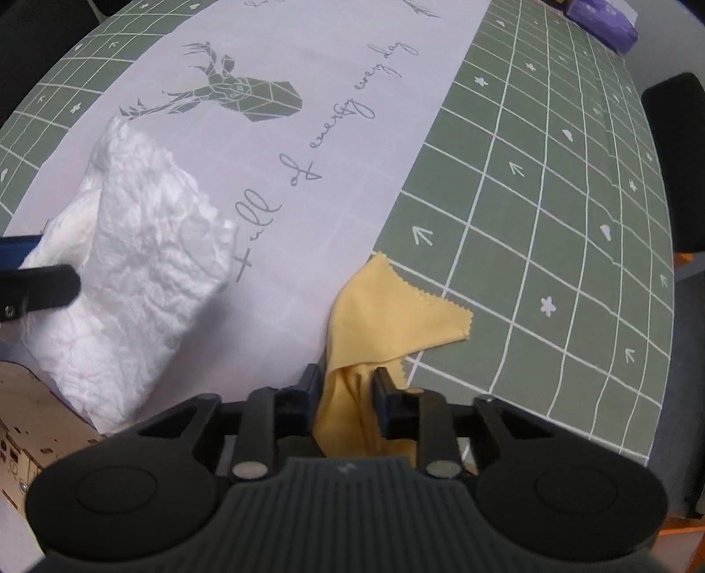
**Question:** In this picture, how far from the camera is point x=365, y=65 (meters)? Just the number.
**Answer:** 0.229

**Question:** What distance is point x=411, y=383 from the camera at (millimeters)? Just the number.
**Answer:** 172

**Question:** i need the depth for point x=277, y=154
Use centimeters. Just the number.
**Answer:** 19.8

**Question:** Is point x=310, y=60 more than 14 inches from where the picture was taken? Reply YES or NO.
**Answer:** NO

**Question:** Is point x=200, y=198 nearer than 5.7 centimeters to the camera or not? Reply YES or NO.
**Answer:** NO

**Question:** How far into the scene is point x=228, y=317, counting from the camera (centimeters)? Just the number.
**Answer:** 17.1

